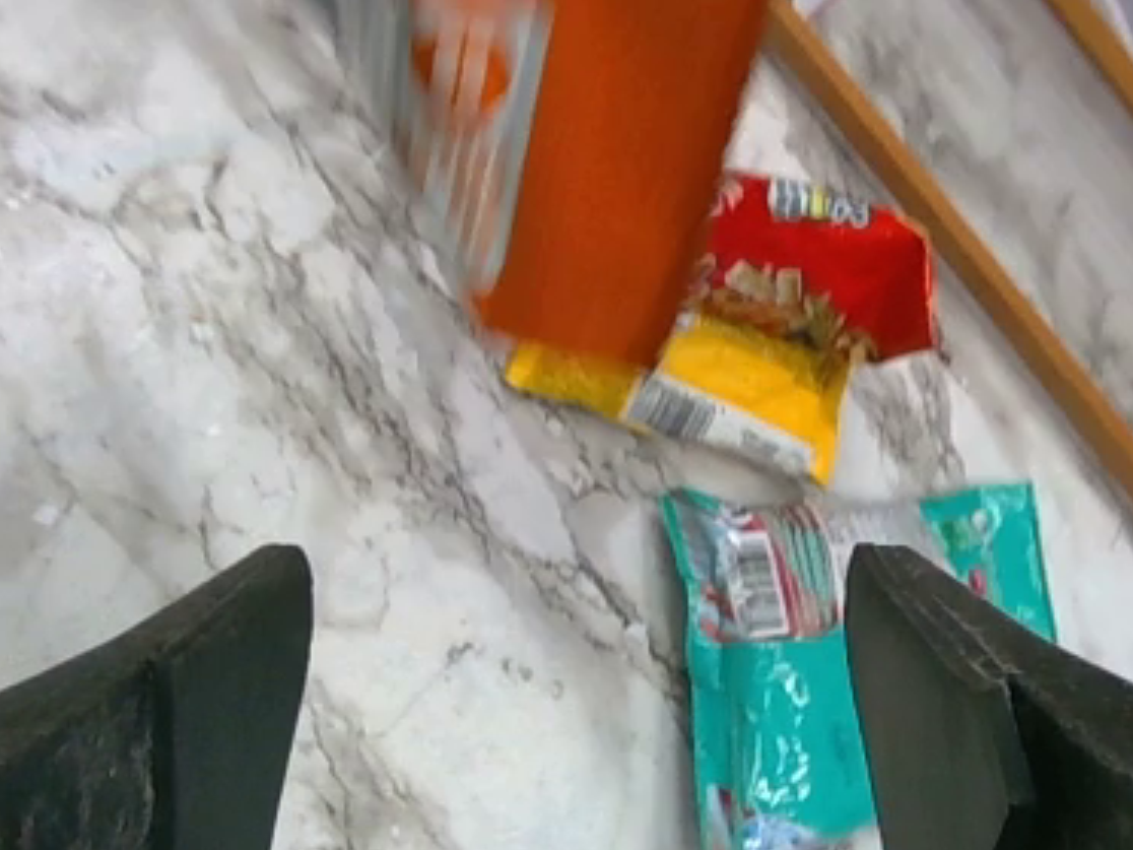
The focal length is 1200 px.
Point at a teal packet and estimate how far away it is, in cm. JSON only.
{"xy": [781, 747], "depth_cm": 39.4}
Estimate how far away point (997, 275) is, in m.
0.506
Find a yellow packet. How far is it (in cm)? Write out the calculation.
Position in the image: (744, 394)
Edge pixels: (664, 435), (697, 318)
Size in the image = sqrt((697 - 664)**2 + (435 - 318)**2) = 122 px
Physical size ~ 4.3 cm
Distance = focal length * physical size / size in the image = 1200 * 4.3 / 122 = 42.3 cm
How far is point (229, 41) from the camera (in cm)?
41.5
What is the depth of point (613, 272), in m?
0.124
